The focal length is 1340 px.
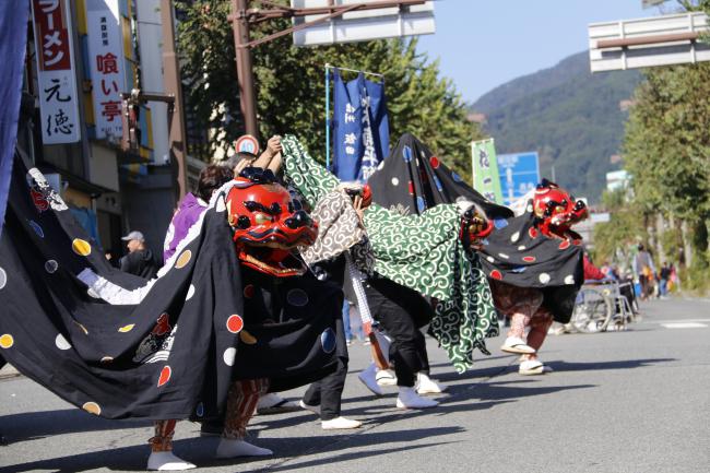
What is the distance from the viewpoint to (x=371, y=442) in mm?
8094

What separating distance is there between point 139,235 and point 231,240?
6.05 m

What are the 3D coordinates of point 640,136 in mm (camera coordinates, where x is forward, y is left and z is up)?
(49031, -10474, 3685)

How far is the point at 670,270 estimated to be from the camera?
57281 mm

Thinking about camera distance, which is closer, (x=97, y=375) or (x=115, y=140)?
(x=97, y=375)

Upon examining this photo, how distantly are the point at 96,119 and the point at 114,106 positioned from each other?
42 cm

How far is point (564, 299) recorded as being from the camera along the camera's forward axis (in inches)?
500

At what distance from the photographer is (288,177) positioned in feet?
33.2

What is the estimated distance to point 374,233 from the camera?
10.5 meters

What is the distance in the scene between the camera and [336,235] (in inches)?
364

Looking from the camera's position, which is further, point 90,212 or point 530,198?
point 90,212

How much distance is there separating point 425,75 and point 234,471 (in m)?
34.9

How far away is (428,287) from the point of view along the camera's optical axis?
1027 cm

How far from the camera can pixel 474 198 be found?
12352 mm

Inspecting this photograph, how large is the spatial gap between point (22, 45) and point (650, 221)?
73.5 meters

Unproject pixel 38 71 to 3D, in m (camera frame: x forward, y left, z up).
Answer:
(22.20, 5.25, 2.74)

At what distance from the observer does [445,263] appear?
34.1ft

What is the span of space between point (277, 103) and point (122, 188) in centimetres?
806

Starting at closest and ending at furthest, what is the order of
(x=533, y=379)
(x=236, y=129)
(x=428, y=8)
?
(x=533, y=379) → (x=428, y=8) → (x=236, y=129)

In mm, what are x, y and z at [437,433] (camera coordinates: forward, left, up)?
(8430, -520, -1239)

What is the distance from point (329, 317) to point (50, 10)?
53.7ft

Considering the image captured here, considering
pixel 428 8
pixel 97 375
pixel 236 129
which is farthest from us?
pixel 236 129

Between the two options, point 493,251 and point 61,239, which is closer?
point 61,239
